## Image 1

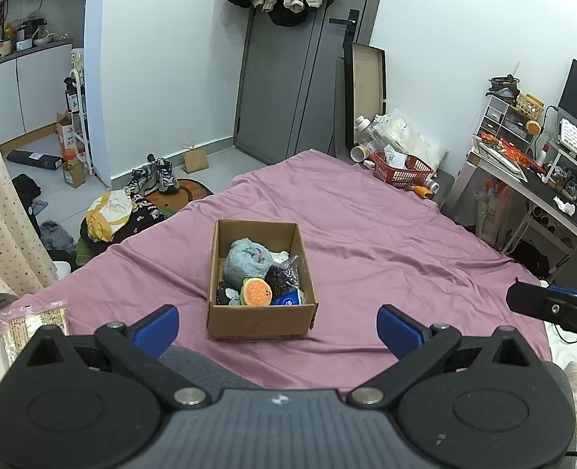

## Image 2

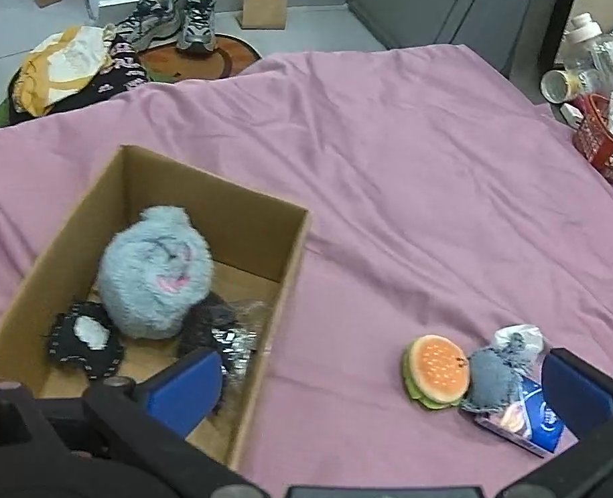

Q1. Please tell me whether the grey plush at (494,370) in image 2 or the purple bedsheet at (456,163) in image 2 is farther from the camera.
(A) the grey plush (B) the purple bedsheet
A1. (B) the purple bedsheet

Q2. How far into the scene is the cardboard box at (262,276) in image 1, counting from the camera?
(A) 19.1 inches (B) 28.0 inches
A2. (A) 19.1 inches

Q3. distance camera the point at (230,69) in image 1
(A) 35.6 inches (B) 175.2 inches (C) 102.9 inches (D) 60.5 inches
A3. (D) 60.5 inches

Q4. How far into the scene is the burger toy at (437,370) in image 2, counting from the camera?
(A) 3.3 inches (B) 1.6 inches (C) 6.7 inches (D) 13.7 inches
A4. (D) 13.7 inches

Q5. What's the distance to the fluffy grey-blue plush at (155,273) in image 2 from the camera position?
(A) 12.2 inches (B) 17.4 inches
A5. (A) 12.2 inches

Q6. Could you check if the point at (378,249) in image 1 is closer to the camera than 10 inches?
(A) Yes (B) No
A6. (B) No

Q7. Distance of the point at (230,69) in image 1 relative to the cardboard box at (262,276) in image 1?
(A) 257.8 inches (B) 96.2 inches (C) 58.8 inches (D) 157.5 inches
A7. (C) 58.8 inches

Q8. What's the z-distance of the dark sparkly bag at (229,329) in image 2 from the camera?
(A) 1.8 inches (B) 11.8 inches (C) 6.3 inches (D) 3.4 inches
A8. (B) 11.8 inches

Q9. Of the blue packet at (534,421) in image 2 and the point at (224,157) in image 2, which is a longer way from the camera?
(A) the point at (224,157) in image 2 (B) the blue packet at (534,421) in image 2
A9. (A) the point at (224,157) in image 2

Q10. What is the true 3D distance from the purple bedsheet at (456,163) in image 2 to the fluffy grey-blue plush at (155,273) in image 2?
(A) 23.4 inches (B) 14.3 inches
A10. (B) 14.3 inches

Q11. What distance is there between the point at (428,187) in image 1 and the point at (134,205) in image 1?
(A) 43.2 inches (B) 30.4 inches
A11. (A) 43.2 inches

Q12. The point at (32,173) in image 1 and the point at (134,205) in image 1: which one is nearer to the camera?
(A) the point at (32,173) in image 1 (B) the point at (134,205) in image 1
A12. (B) the point at (134,205) in image 1

